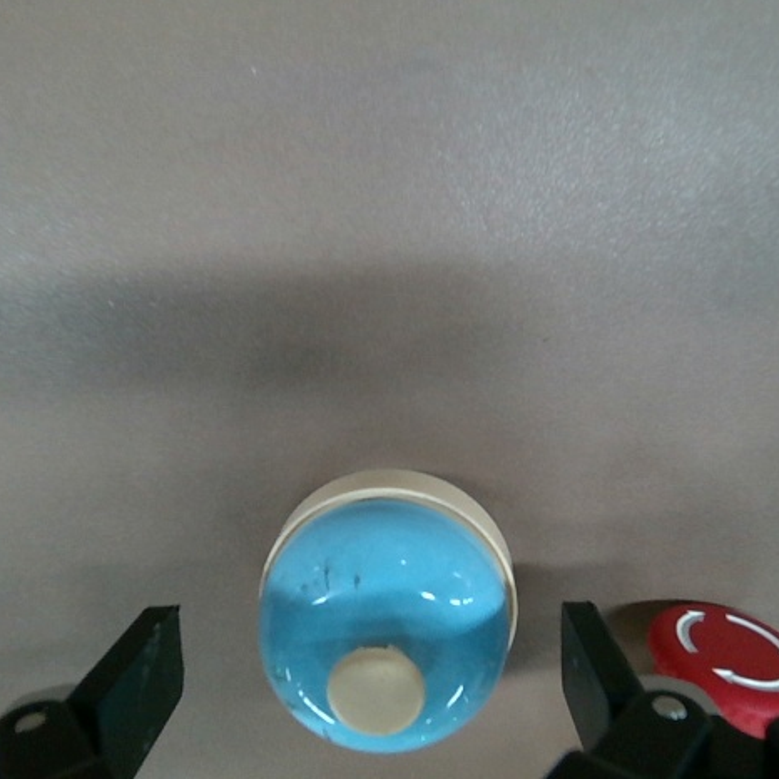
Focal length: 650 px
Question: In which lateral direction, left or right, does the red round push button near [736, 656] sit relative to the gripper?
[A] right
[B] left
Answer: [A]

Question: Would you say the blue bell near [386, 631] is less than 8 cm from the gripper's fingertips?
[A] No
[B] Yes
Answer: [B]

